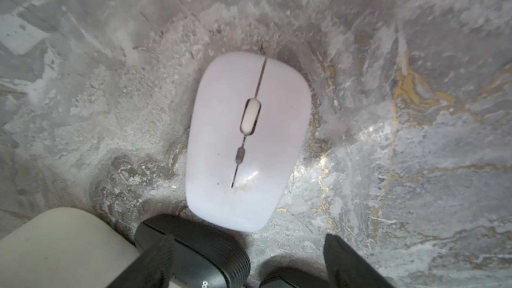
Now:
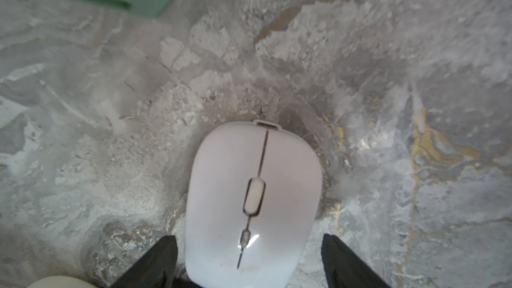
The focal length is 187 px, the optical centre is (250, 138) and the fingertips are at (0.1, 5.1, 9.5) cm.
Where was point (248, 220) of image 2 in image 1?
[243, 139]
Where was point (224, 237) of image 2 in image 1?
[221, 154]
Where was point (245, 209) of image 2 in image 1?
[242, 128]
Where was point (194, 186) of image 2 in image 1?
[197, 108]
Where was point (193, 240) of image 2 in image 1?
[194, 159]
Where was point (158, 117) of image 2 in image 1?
[169, 48]
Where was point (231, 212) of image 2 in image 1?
[229, 130]
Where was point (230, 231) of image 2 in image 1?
[227, 149]
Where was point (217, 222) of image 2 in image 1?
[217, 141]
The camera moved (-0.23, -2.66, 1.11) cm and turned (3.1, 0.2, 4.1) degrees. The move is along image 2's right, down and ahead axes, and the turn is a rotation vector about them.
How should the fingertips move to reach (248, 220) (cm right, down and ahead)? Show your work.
In image 1: (243, 139)
Lens distortion: small
With the camera's turn undone = (243, 139) rotated by (-3.1, -0.2, -4.1) degrees = (243, 150)
Parallax in y = 150 - 220 = -70 px
Pixels from centre = 150 - 138 = 12 px
Depth = (focal length × move down - pixels from centre × move ahead) / parallax = (187 × (-2.66) - 12 × 1.11) / (-70) = (-497.42 - 13.32) / (-70) = -510.74 / (-70) = 7.3 cm
Right of the camera ≈ -0.1 cm
Down from the camera ≈ 3.0 cm
From the fingertips = (right, down, depth) - fingertips = (-0.1, 3.0, 7.3) - (0.1, 5.1, 9.5) = (-0.2, -2.1, -2.2) cm
Between the fingers? no
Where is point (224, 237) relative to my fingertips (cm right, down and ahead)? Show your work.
In image 1: (221, 154)
Lens distortion: small
With the camera's turn undone = (221, 154) rotated by (-3.1, -0.2, -4.1) degrees = (222, 166)
Parallax in y = 166 - 237 = -71 px
Pixels from centre = 166 - 138 = 28 px
Depth = (focal length × move down - pixels from centre × move ahead) / parallax = (187 × (-2.66) - 28 × 1.11) / (-71) = (-497.42 - 31.08) / (-71) = -528.5 / (-71) = 7.4 cm
Right of the camera ≈ -1.1 cm
Down from the camera ≈ 3.7 cm
From the fingertips = (right, down, depth) - fingertips = (-1.1, 3.7, 7.4) - (0.1, 5.1, 9.5) = (-1.2, -1.4, -2.1) cm
Between the fingers? no
